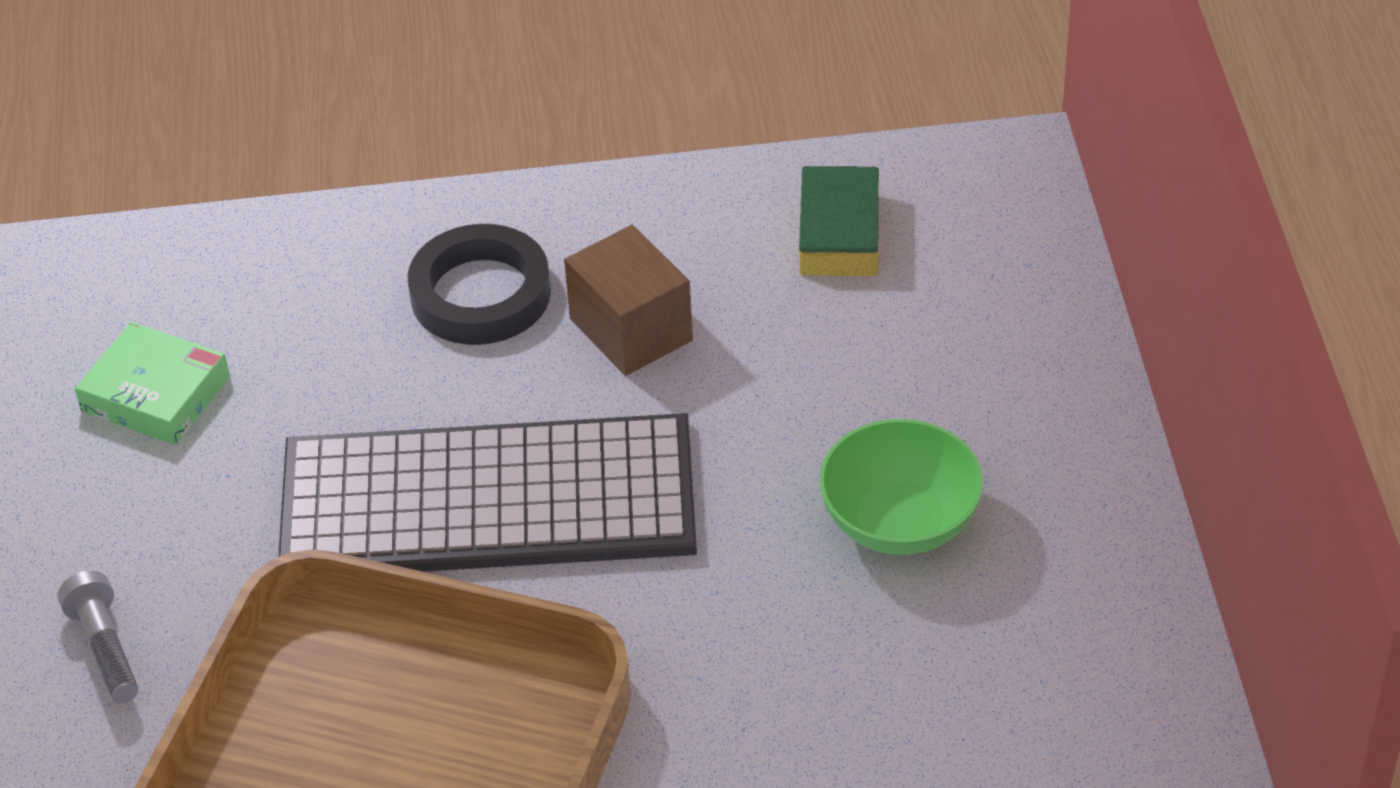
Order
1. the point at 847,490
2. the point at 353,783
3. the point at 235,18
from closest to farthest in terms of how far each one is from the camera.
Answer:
the point at 353,783 < the point at 847,490 < the point at 235,18

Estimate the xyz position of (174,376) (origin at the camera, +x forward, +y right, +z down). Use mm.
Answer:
(2175, -397, -13)

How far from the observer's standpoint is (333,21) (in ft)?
11.259

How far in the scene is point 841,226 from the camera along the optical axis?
88.69 inches

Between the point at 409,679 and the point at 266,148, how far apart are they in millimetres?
1398

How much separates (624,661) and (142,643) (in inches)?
13.85

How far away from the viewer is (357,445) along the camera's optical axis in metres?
2.134

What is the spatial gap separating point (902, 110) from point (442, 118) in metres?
0.528

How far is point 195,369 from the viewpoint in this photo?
2179 mm

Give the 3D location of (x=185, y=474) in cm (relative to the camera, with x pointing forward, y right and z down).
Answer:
(214.3, -38.3, 6.0)

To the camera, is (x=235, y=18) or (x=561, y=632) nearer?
(x=561, y=632)

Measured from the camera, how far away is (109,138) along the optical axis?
3303mm

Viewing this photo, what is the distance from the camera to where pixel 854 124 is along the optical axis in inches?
128.94

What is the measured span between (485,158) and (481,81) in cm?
13.3

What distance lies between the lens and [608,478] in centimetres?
210.5

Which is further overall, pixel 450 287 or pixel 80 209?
pixel 80 209

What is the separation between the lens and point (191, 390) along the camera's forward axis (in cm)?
216.5
